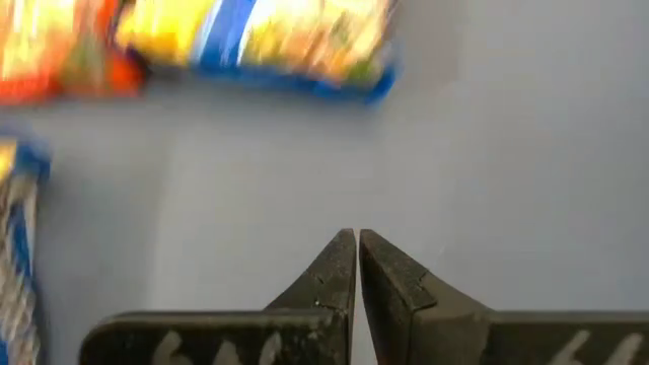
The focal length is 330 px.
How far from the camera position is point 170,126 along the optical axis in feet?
0.476

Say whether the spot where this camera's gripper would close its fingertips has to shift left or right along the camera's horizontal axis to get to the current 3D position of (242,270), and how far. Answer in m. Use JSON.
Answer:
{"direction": "left", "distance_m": 0.046}

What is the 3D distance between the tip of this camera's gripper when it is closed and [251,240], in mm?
53

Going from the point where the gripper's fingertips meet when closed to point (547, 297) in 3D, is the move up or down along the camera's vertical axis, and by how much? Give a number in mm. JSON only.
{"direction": "down", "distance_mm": 32}

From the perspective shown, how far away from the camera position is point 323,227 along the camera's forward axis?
0.144m

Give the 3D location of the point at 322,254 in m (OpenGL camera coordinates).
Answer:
(-0.001, -0.018, -0.085)

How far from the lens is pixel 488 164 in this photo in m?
0.153

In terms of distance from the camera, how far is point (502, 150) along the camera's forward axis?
15.4cm

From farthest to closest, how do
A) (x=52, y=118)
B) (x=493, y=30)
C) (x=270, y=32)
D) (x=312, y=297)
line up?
(x=493, y=30) → (x=52, y=118) → (x=270, y=32) → (x=312, y=297)

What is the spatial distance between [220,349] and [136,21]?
0.438 ft

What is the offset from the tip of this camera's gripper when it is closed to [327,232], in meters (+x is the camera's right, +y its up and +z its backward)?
(-0.010, -0.002, -0.034)

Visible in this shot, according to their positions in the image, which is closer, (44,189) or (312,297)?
(312,297)

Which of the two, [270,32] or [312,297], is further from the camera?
[270,32]

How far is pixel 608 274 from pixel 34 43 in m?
0.259

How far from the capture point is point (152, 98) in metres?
0.146

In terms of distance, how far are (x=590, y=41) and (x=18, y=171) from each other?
256 mm

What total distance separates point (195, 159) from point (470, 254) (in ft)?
0.425

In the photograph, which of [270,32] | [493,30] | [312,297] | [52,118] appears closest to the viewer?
[312,297]

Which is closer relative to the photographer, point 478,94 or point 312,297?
point 312,297

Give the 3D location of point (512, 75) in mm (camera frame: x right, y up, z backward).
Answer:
(91, 54, -160)

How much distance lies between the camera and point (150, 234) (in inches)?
5.47

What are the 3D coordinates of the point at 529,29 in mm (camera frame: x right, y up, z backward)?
(102, 78, -163)

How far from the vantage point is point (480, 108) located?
0.513 ft

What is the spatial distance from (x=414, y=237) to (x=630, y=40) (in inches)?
6.01

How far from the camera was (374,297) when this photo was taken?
3.22 inches

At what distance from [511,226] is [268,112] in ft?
0.404

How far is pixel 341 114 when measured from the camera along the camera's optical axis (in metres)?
0.151
